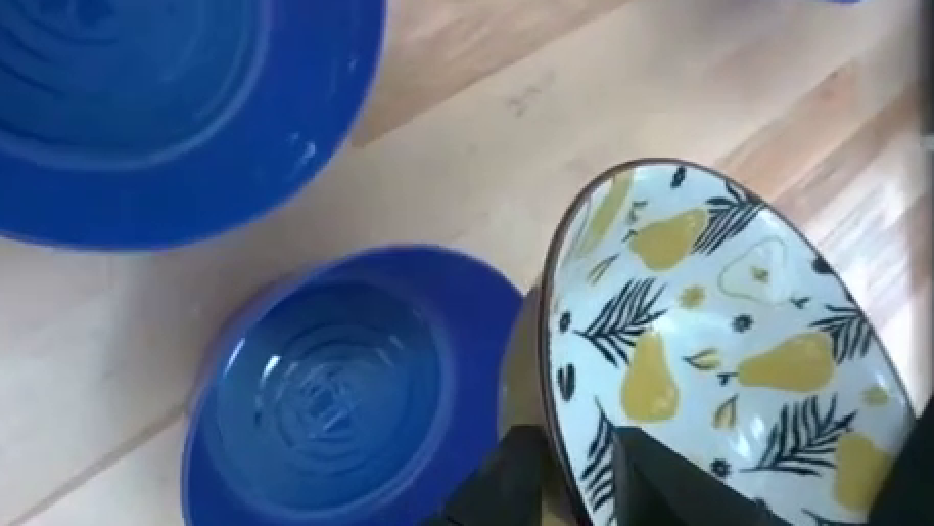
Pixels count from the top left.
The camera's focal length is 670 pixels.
Sideways and up-down adjustment to point the claw at the blue bowl located at (109, 103)? (Unit: inches) Round it. Don't use digits. Left: four inches / up: two inches
How far should I advance the hand so its fingertips are level with the blue bowl located at (109, 103)? (Unit: inches) Round it. Don't use digits. Three inches
Sighting down the gripper, is the top patterned bowl located at (704, 342) within 0.7 inches of that line? No
Would moving the gripper 3.8 inches in its pointing direction leave it still before the top patterned bowl located at (704, 342)? No
